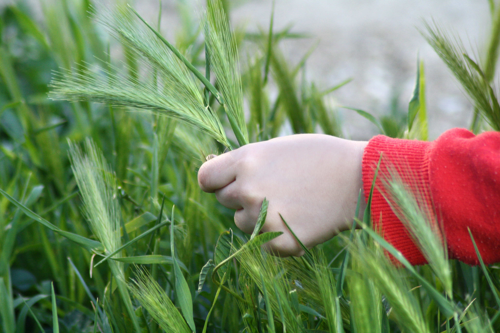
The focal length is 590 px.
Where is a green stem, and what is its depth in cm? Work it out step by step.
Pixel: (184, 61)
Edge pixels: (128, 5), (223, 105)
Apparent size = sqrt((223 - 128)^2 + (105 - 5)^2) = 138 px
Real size ≈ 7.1 cm
Distance from the camera = focal length * real size / apparent size = 590 * 7.1 / 138 = 30.4 cm
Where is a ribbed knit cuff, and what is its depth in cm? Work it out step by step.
Pixel: (409, 173)
Edge pixels: (393, 139), (393, 259)
Apparent size = 259 - 139 = 120 px
Real size ≈ 6.7 cm
Distance from the camera = focal length * real size / apparent size = 590 * 6.7 / 120 = 32.9 cm
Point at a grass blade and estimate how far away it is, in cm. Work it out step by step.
Pixel: (424, 283)
Edge pixels: (363, 223), (453, 313)
Apparent size = sqrt((453 - 363)^2 + (313 - 223)^2) = 127 px
Real size ≈ 5.3 cm
Distance from the camera = focal length * real size / apparent size = 590 * 5.3 / 127 = 24.6 cm
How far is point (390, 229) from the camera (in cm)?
33.0
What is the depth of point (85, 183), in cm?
34.9
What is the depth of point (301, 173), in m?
0.334
